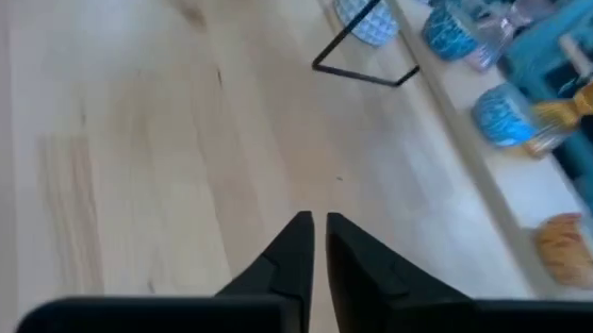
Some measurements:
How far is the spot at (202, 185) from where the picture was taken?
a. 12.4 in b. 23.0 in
a
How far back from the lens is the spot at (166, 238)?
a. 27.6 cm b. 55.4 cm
a
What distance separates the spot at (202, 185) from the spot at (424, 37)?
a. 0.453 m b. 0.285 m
b
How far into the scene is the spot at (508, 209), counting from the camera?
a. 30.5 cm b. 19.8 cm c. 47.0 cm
a
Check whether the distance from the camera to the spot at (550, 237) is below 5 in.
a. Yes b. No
b
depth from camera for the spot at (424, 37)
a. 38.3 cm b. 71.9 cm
a
